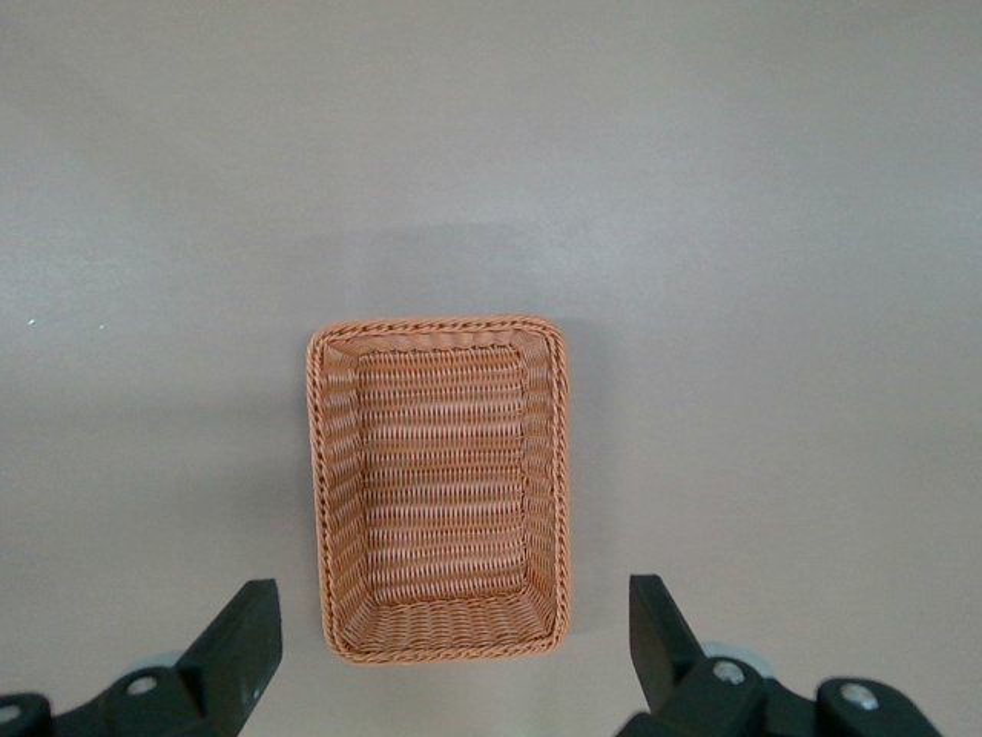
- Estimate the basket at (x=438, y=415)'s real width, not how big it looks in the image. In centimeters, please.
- I'd say 24.0 centimeters.
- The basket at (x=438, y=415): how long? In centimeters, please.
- About 34.0 centimeters, I think.
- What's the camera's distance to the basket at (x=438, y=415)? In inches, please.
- About 24.3 inches from the camera.
